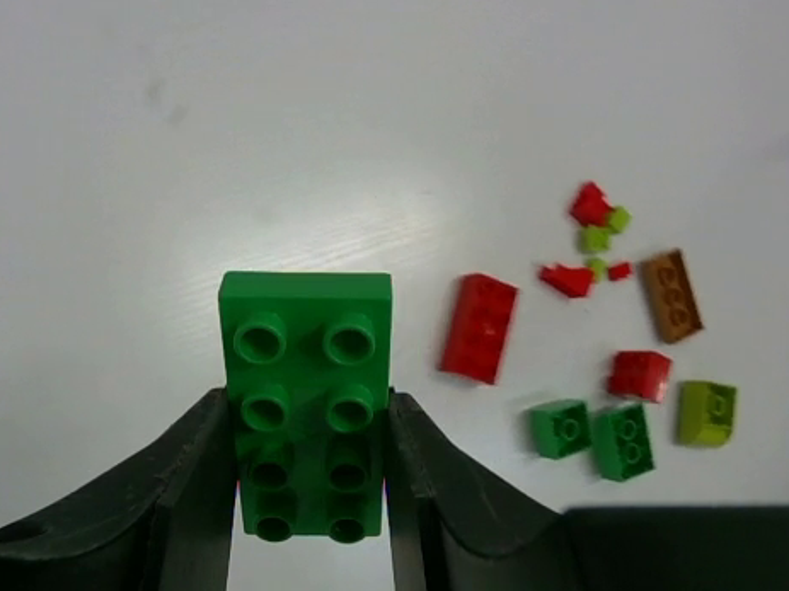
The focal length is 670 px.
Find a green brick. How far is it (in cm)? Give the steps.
Location: (621, 436)
Edges: (614, 409), (628, 480)
Apparent size = sqrt((628 - 614)^2 + (480 - 409)^2) = 72 px
Physical size ≈ 4.8 cm
Distance = focal length * physical size / apparent size = 670 * 4.8 / 72 = 44.7 cm
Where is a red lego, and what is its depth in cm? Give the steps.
Location: (478, 329)
Edges: (467, 376), (491, 279)
Apparent size = sqrt((491 - 467)^2 + (376 - 279)^2) = 100 px
Physical size ≈ 6.2 cm
Distance = focal length * physical size / apparent size = 670 * 6.2 / 100 = 41.5 cm
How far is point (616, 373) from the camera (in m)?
0.46
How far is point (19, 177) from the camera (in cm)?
33.0
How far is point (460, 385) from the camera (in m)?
0.42
